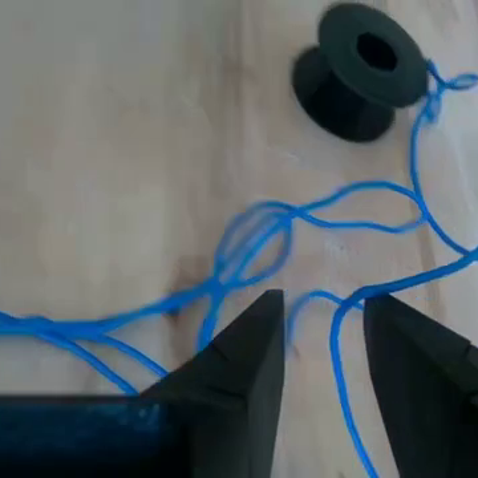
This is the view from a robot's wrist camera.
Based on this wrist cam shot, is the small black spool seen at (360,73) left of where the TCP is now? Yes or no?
No
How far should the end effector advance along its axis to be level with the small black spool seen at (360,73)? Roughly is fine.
The small black spool seen at (360,73) lies ahead of the gripper tips, along the gripper axis, by 13 cm.
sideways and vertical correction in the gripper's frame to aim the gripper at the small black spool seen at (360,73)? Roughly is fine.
In the end effector's frame, pointing the fingers straight at the small black spool seen at (360,73) calls for a shift of 3 cm to the right and 6 cm up.
